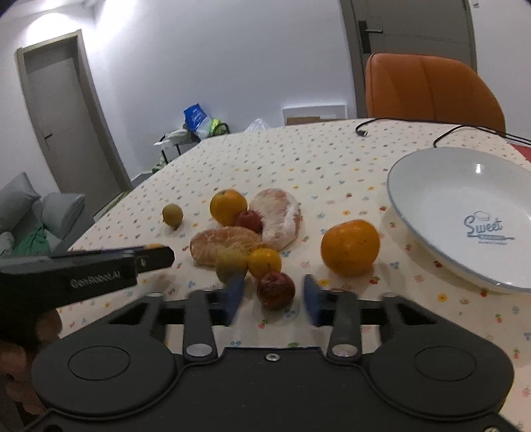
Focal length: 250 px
Q1. Listing the small orange at pixel <351, 245> and the small yellow fruit at pixel <262, 261> by position from left to right, someone accidentally reversed the order. Which ended up first, the small orange at pixel <351, 245> or the small yellow fruit at pixel <262, 261>? Return JSON.
A1. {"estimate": "the small orange"}

Q2. If you read the photo like a line of Hebrew text, does the white plate at pixel <465, 201> come after or before the middle? Return JSON.
A2. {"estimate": "before"}

Q3. If the small orange at pixel <351, 245> were pushed a little toward the left edge of the frame, would it get farther from the centre? Return JSON.
A3. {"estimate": "no"}

Q4. Where should a text box go to avoid covering the white plate at pixel <465, 201>, right or left? Return JSON.
A4. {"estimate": "left"}

